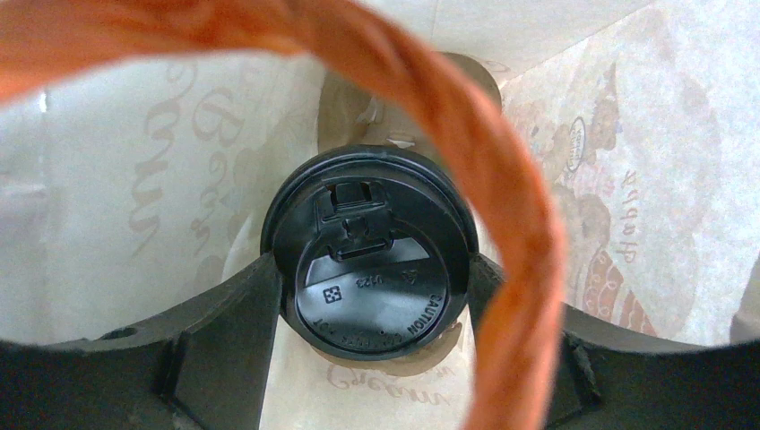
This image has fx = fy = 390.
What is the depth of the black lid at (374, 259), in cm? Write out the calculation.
Actual span ≈ 8.4 cm
Edges: (339, 148), (405, 357)
Apparent span = sqrt((405 - 339)^2 + (357 - 148)^2) = 219 px
Distance from the camera = focal length * actual span / apparent span = 390 * 8.4 / 219 = 15.0 cm
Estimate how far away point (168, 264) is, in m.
0.23
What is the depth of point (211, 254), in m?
0.25
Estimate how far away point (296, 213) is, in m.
0.13
